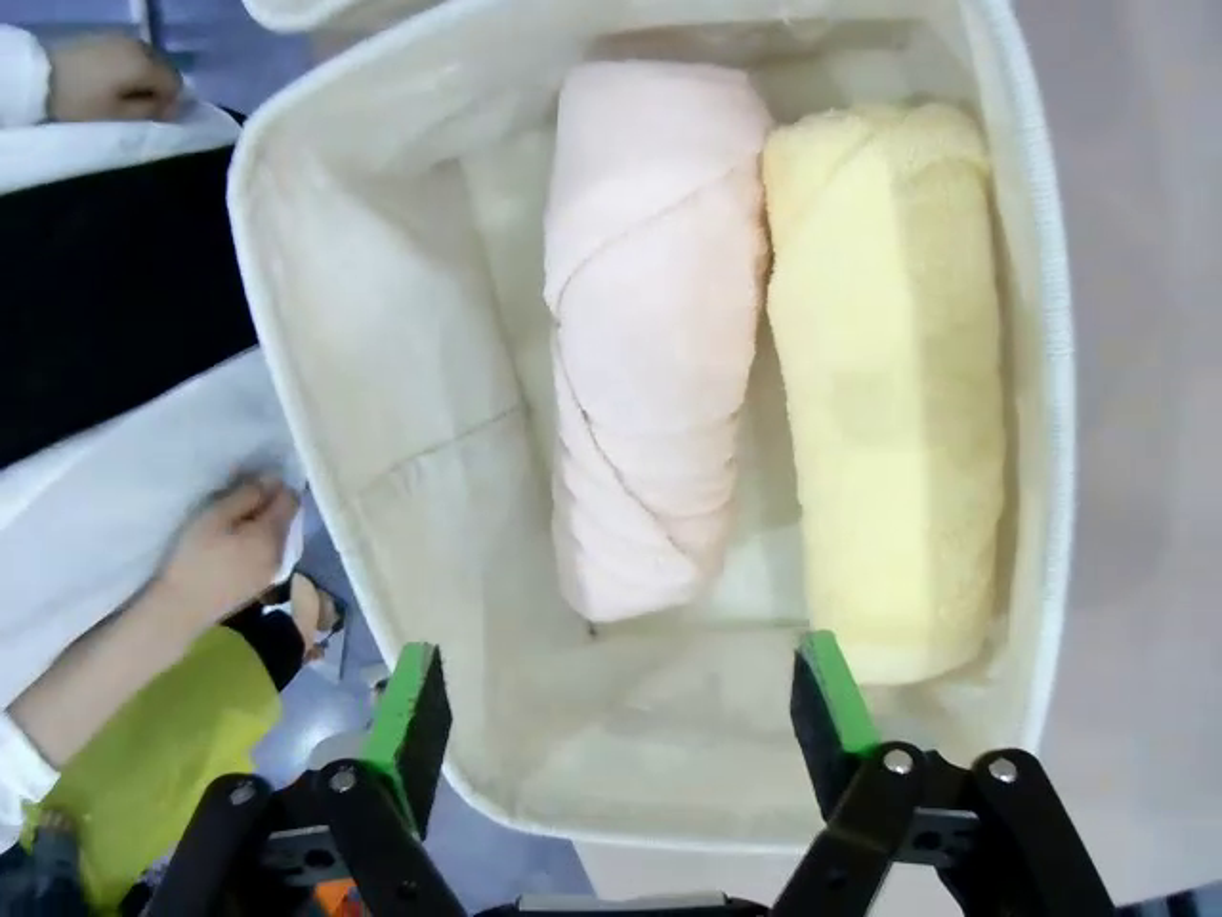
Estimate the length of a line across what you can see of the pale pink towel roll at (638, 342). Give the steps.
Real size ≈ 7.0 cm
Edges: (557, 339), (755, 347)
Apparent size = √((755 − 557)² + (347 − 339)²) = 198 px
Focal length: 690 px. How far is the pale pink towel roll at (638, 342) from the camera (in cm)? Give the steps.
Depth = focal length × real size ÷ apparent size = 690 × 7.0 ÷ 198 = 24.4 cm
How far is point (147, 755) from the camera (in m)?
1.12
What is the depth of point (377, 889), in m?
0.07
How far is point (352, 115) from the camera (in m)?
0.19
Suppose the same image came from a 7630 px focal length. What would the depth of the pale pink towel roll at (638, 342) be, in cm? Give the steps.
Depth = focal length × real size ÷ apparent size = 7630 × 7.0 ÷ 198 = 269.7 cm
